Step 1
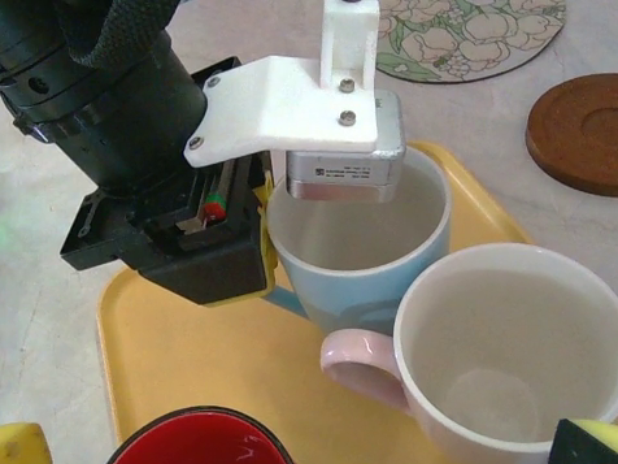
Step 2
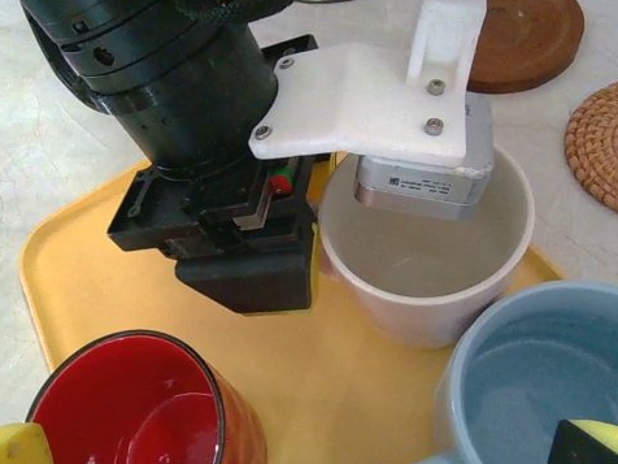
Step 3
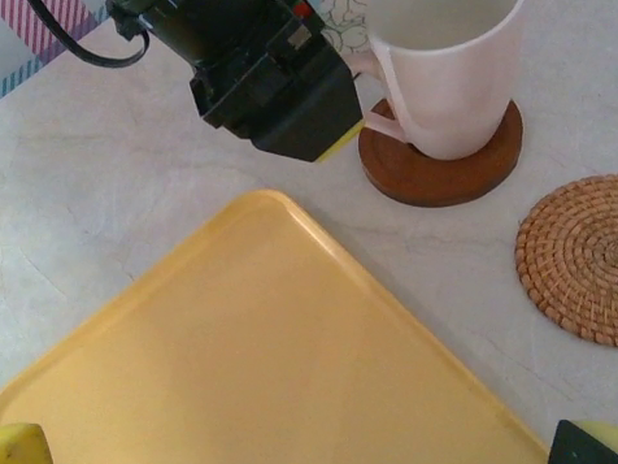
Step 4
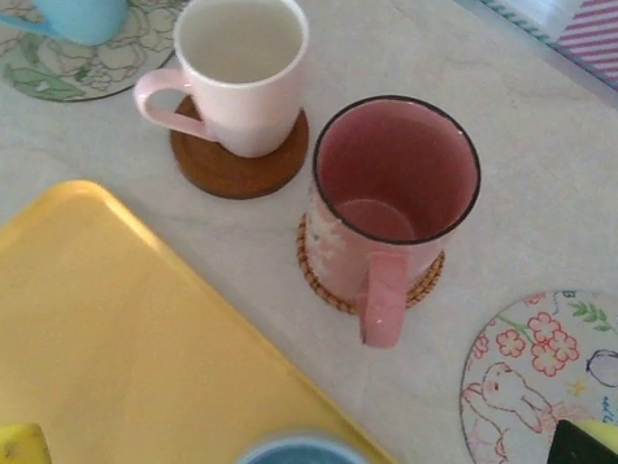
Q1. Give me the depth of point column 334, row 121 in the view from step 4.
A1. 0.273 m

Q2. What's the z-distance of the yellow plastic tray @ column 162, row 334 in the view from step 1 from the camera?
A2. 0.331 m

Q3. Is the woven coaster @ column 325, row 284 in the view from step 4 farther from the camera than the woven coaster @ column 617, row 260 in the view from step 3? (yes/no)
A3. yes

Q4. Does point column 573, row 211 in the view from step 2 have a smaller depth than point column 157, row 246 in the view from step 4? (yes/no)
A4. yes

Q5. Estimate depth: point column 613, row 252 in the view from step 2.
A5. 0.284 m

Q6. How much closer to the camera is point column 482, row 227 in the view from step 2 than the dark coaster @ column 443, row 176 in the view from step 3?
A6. 0.113 m

